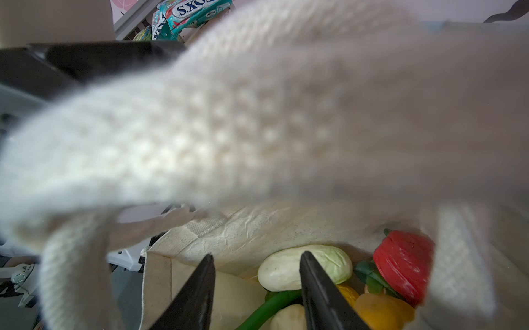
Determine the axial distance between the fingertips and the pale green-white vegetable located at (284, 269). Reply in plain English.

10.1 cm from the fingertips.

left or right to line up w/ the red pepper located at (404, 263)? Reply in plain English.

My answer: right.

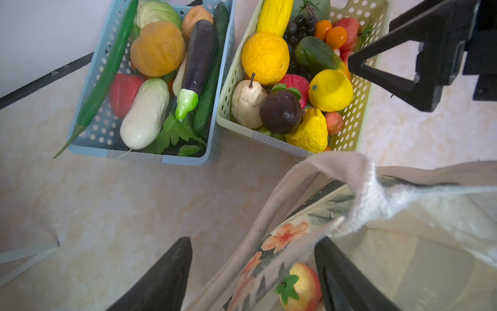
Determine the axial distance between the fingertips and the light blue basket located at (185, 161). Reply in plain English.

14.3 cm from the fingertips.

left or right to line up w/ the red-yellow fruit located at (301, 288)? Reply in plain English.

My answer: right.

